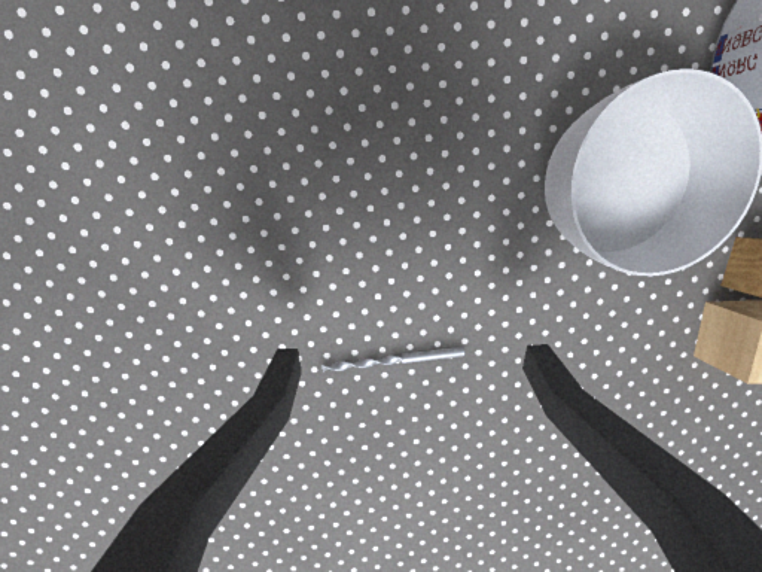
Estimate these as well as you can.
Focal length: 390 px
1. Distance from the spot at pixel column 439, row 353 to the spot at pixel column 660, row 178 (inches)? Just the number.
4.5
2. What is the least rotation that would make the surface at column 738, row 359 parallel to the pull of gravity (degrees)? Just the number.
0
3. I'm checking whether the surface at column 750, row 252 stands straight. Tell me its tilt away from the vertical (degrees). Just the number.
0
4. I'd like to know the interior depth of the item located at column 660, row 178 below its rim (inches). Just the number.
1.0
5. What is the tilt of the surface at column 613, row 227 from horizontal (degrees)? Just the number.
0
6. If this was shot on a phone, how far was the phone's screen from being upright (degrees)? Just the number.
74
